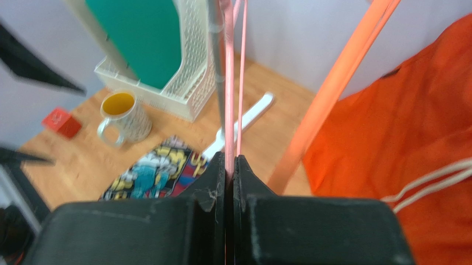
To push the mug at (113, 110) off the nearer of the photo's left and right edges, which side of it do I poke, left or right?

right

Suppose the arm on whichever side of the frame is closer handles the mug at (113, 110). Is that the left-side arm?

yes

